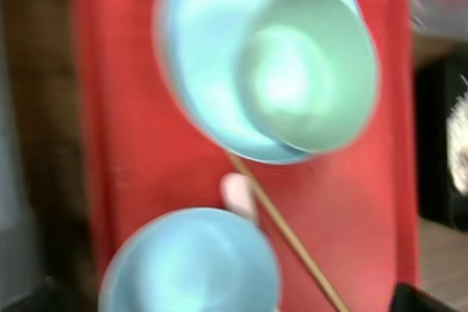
the flat red tray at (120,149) left/right from fingers - Left: 0.080 meters
the small pale-blue round bowl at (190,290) lateral side relative to the gripper - Left
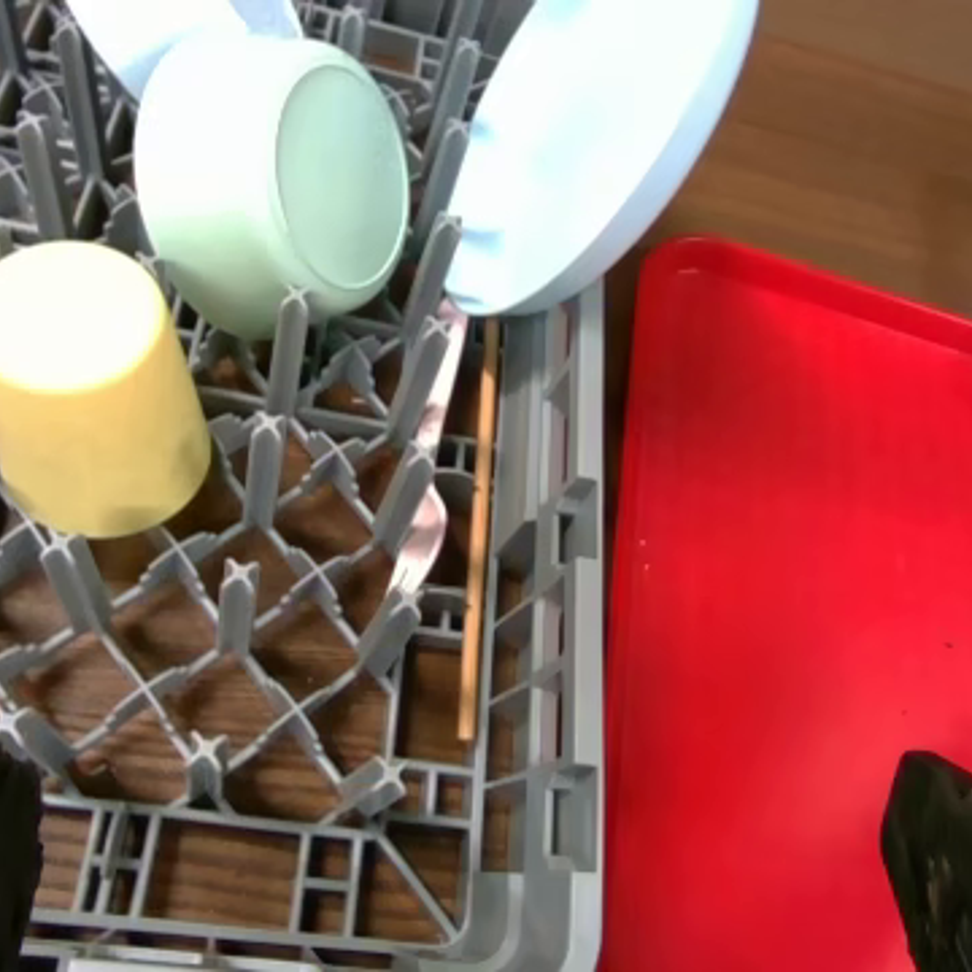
the thin wooden stick at (473,584) left/right from fingers - Right: 0.004 meters
the white fork at (419,527) lateral side relative to the gripper - Left
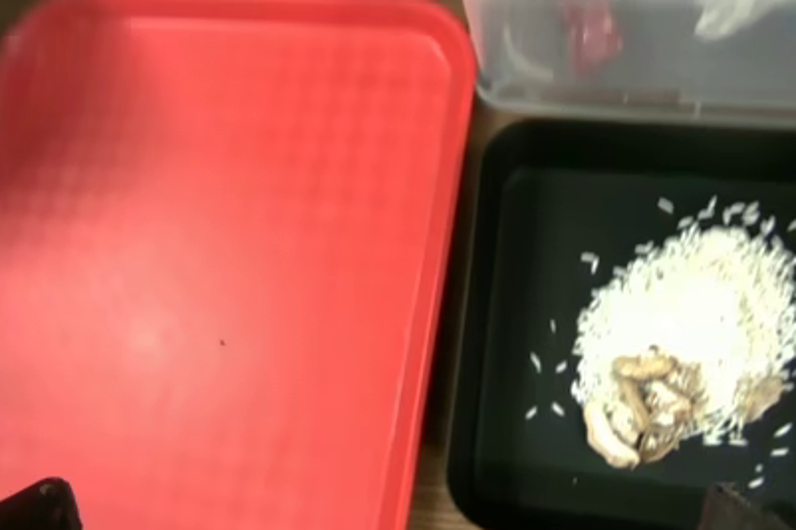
the black tray at (554,457) left/right from fingers - Right: 0.078 meters
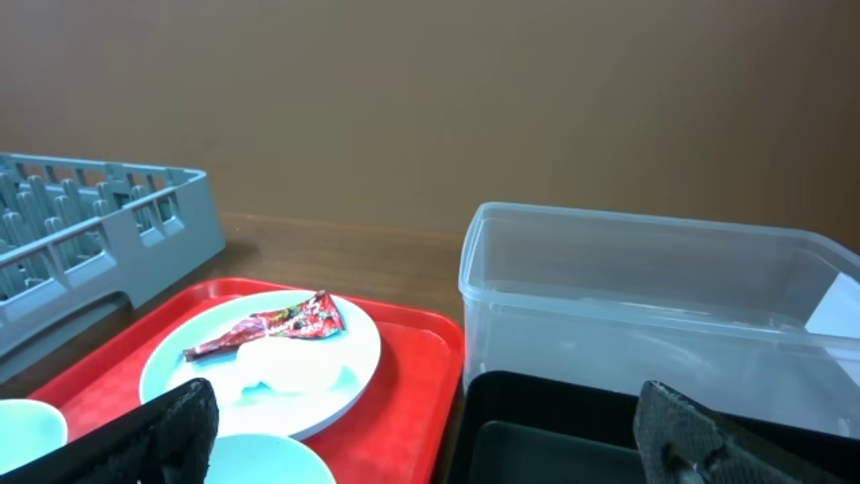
the black tray at (565,430) left/right from fingers - Right: 0.099 meters
